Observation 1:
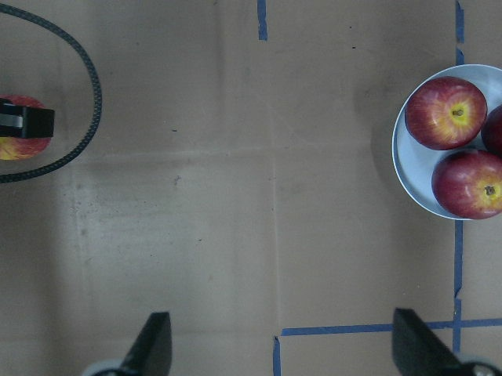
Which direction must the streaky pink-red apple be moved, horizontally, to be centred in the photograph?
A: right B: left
B

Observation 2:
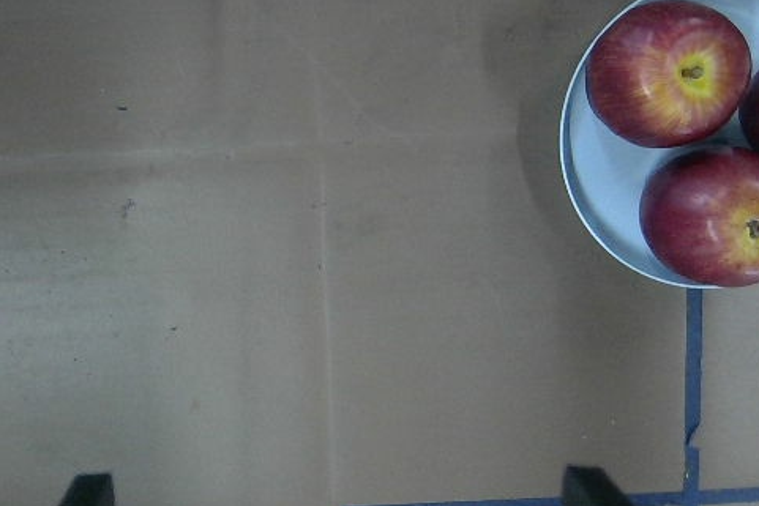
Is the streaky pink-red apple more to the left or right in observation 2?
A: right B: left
A

